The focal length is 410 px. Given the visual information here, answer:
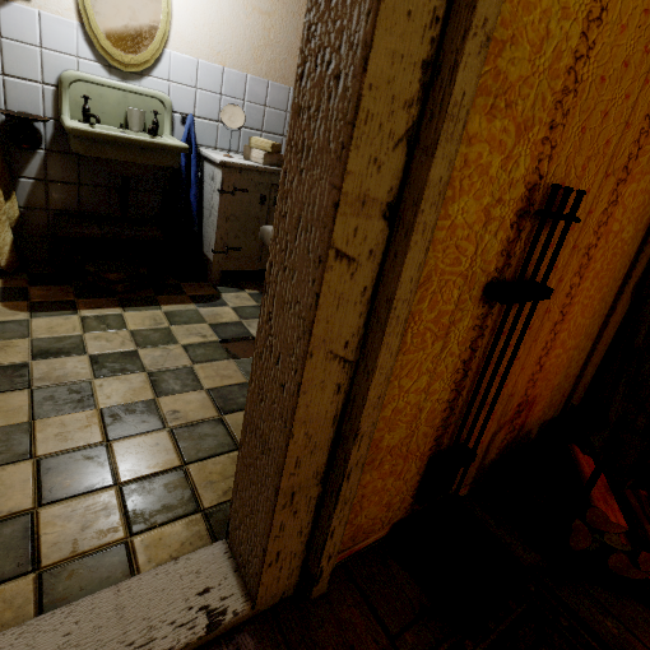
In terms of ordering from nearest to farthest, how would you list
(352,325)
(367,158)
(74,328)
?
1. (367,158)
2. (352,325)
3. (74,328)

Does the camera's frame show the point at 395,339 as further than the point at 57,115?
No

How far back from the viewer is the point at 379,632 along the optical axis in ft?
3.82

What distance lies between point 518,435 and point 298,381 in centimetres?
127

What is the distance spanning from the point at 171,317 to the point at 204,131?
1442mm

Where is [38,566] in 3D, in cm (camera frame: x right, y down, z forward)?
(-75, 63, 119)

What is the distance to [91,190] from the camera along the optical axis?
281 cm

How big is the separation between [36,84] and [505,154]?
2.78 m

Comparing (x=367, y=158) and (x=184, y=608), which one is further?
(x=184, y=608)

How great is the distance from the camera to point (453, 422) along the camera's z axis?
1.31 metres

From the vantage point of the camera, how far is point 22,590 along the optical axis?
3.73 feet

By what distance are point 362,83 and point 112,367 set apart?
71.7 inches

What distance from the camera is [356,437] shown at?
96 cm

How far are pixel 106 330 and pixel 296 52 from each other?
95.3 inches

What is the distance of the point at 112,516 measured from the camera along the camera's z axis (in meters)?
1.35

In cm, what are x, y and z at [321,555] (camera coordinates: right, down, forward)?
(0, 61, 113)

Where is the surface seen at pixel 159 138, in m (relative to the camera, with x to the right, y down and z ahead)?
(-1.05, -1.21, 2.66)

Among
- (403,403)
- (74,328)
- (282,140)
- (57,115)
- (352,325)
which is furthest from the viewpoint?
(282,140)

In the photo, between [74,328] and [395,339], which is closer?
[395,339]

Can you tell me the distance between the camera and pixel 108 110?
2.62 metres

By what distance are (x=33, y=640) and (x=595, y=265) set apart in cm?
189

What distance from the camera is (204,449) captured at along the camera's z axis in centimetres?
165

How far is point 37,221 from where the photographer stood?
108 inches
